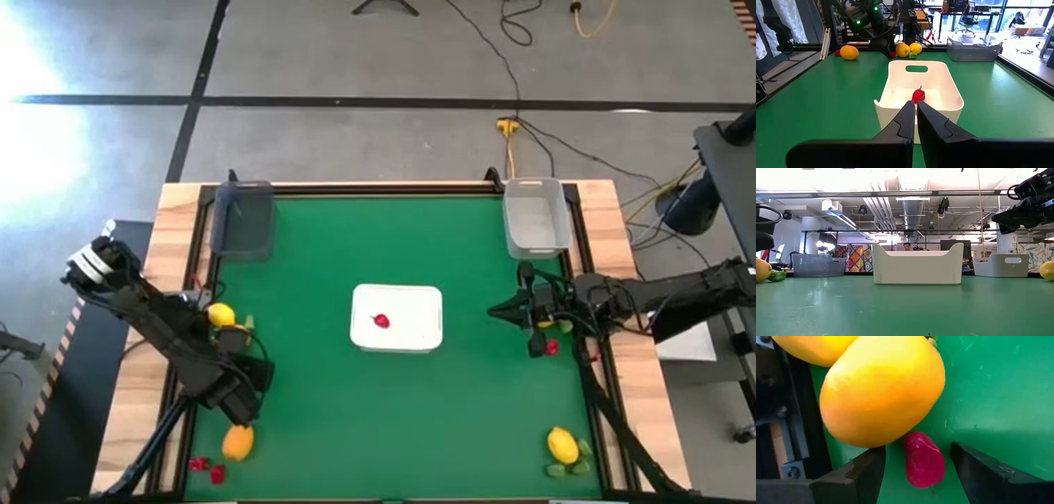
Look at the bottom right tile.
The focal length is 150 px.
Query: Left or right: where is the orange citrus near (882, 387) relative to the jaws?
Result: Confirmed: left.
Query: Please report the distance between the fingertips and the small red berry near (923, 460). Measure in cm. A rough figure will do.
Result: I'd put it at 2 centimeters.
